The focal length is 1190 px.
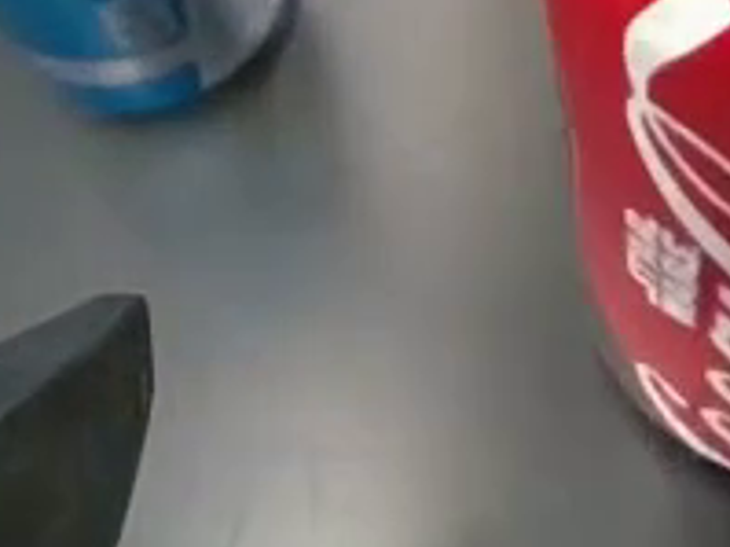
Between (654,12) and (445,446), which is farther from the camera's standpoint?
(445,446)

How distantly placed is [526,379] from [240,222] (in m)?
0.057

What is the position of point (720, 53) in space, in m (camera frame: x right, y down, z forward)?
(0.025, -0.015, 0.080)

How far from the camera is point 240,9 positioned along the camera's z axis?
20.5cm

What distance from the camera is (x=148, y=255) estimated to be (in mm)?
209

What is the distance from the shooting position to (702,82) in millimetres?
84

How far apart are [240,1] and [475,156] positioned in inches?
1.91

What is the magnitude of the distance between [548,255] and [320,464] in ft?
0.161

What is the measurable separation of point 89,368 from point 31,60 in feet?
0.434

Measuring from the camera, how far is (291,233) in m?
0.205

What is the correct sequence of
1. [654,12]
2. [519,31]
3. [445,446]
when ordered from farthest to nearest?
1. [519,31]
2. [445,446]
3. [654,12]

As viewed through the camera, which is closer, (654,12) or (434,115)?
(654,12)

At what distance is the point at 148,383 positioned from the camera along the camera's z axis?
111 mm

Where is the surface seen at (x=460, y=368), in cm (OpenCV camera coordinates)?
(1.5, 1.5, 18.9)

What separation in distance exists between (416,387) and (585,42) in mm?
101

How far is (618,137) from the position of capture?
0.101 meters

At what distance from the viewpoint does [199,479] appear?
191 millimetres

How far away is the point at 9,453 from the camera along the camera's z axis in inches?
3.29

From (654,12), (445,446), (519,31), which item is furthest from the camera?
(519,31)

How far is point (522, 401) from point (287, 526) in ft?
0.132

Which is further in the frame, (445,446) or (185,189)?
(185,189)

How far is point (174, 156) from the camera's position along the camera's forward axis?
21.6 centimetres

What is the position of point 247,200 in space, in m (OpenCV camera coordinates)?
(-0.020, -0.013, 0.210)
